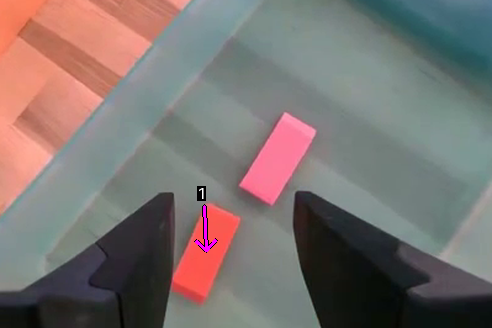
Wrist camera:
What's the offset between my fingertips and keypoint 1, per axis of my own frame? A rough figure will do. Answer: It's 1 cm left, 7 cm down and 8 cm forward.
